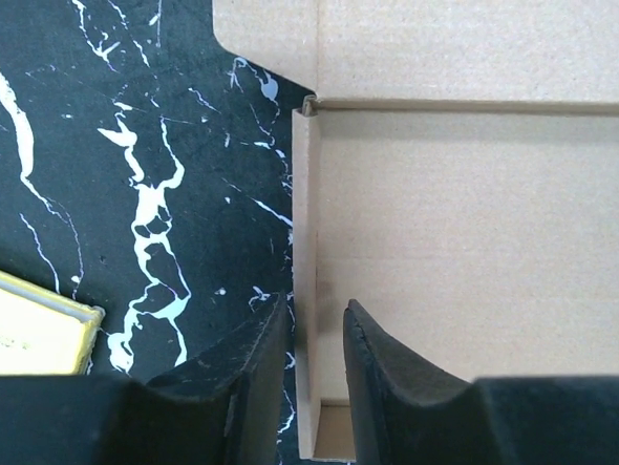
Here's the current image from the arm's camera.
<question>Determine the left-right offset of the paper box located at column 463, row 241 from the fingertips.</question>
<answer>Probably 5.7 cm right.</answer>
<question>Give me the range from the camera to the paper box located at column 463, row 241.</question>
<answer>It's 15.7 cm away.</answer>
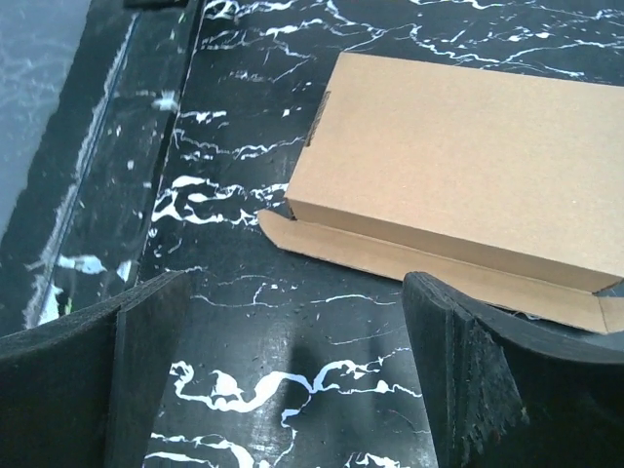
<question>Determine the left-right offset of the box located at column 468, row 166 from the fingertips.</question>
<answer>Probably 10.7 cm right.</answer>
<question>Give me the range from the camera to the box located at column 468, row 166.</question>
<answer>It's 23.8 cm away.</answer>
